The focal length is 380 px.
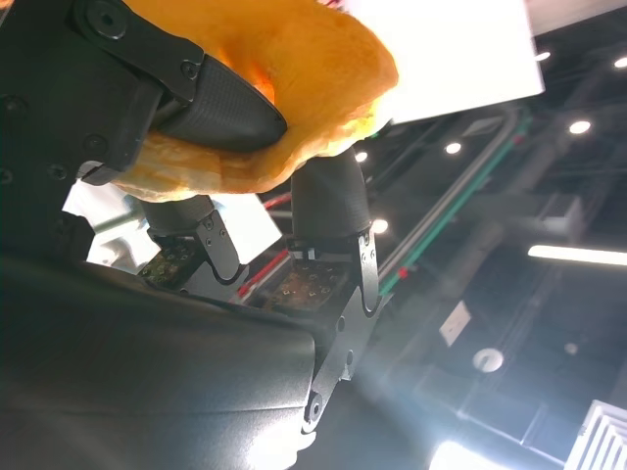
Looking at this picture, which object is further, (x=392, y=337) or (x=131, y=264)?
(x=392, y=337)

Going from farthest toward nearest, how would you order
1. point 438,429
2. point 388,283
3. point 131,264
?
point 388,283
point 438,429
point 131,264

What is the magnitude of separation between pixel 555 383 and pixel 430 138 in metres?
3.40

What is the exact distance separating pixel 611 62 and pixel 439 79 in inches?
144.26

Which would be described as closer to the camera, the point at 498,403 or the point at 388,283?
the point at 498,403

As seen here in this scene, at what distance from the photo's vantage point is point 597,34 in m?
4.46

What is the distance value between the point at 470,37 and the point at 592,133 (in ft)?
8.39

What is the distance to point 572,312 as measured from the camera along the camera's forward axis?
278.1 cm

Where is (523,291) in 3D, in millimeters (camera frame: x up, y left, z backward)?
(-455, -1631, -3008)

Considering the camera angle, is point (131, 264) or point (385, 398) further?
point (385, 398)

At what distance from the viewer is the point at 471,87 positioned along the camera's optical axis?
2.37 metres

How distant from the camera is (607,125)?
3.84m

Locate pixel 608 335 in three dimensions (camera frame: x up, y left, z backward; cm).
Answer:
(-70.3, -201.3, -261.1)

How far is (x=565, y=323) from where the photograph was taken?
2.76m

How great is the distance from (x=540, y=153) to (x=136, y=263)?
4.03m

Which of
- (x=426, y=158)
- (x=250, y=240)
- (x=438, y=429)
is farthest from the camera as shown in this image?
(x=426, y=158)

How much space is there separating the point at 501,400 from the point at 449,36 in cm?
241.2

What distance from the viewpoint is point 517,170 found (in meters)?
3.94

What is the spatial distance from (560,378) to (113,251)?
2842mm

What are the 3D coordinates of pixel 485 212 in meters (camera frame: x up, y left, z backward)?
(0.207, -1.623, -3.692)

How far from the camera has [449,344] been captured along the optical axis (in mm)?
2962

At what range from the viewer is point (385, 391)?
9.549 ft

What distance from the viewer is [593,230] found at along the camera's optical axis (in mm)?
3062
